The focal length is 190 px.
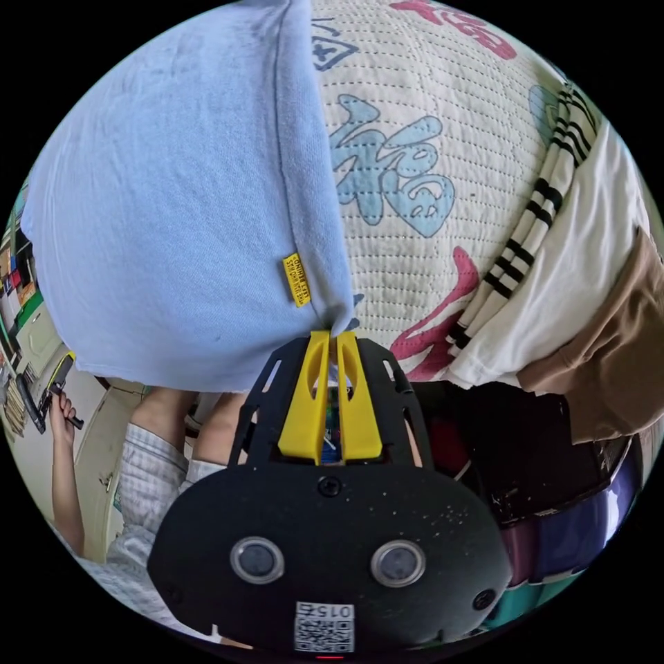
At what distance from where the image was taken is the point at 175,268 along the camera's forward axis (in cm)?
11.3

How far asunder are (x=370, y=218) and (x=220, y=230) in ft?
0.321

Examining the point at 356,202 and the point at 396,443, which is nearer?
the point at 396,443

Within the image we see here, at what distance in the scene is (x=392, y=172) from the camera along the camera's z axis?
0.086 meters

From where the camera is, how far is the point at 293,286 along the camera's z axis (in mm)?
129

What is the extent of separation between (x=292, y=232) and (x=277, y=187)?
30mm

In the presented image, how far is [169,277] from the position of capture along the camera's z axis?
11.6cm

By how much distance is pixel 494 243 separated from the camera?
114mm

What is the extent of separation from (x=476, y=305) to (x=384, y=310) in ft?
0.284

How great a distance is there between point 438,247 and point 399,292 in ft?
0.151

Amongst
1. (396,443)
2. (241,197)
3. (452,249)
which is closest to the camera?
(396,443)

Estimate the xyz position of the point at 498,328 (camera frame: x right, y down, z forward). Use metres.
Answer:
(0.143, -0.009, 0.132)

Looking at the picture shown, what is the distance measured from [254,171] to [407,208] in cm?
9.6

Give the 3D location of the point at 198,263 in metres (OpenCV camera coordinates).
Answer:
(-0.099, -0.055, 0.115)

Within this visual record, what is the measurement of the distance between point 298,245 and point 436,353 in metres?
0.169

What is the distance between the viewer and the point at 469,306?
0.149 meters

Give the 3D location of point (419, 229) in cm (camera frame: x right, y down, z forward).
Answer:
(5.8, -7.3, 11.0)

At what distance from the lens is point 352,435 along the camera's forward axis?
0.064 metres

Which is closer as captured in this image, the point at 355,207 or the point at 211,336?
the point at 355,207

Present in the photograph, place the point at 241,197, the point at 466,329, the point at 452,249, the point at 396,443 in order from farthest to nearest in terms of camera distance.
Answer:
1. the point at 466,329
2. the point at 452,249
3. the point at 241,197
4. the point at 396,443

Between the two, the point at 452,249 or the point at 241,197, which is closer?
the point at 241,197

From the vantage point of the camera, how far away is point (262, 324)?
15.5cm

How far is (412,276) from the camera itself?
5.31 inches
